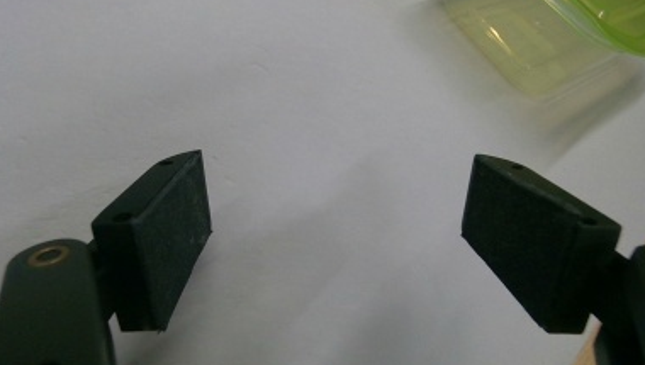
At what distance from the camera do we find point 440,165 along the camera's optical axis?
0.159 metres

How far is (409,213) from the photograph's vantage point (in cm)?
14.2

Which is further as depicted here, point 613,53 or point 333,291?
point 613,53

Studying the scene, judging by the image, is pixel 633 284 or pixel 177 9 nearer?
pixel 633 284

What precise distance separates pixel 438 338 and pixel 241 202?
0.079 metres

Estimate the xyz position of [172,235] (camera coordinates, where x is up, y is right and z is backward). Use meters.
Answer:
(-0.011, -0.032, -0.078)

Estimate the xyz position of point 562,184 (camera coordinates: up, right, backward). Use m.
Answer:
(-0.001, 0.116, -0.181)

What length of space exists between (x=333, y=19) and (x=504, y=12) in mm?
132

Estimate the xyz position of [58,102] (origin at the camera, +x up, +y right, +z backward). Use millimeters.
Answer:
(26, -86, -117)

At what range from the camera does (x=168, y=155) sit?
0.120m

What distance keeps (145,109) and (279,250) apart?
6.7 cm

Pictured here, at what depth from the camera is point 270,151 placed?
0.440 feet

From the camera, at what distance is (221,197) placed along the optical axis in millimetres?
120

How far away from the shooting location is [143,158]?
0.117m

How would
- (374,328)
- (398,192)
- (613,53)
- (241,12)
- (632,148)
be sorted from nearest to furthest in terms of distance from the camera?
(374,328) → (398,192) → (241,12) → (632,148) → (613,53)

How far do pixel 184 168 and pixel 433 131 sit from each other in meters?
0.118

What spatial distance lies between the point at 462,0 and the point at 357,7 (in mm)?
81

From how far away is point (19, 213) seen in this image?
9.8 centimetres

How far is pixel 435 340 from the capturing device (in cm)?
12.0

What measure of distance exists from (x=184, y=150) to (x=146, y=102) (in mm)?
23

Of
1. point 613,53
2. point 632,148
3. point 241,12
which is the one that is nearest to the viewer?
point 241,12

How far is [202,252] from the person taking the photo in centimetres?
10.9

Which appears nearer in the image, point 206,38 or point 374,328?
point 374,328
